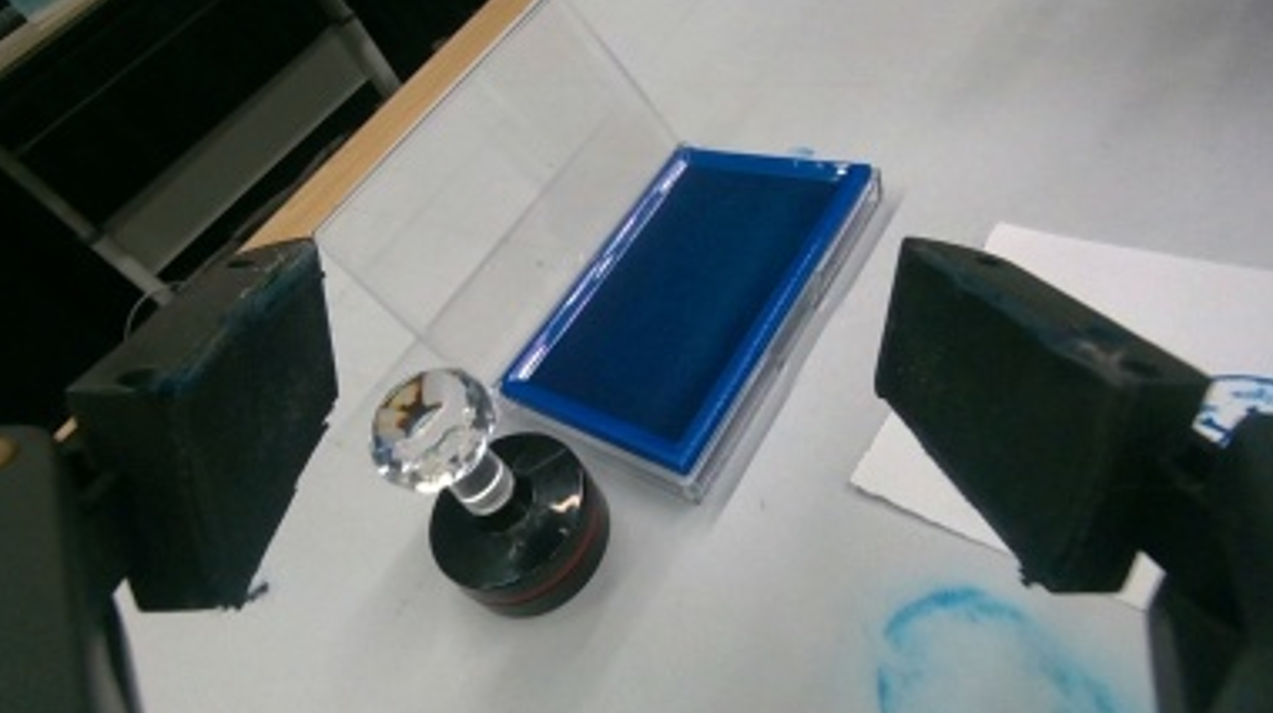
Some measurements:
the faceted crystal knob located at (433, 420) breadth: 3.2 cm.
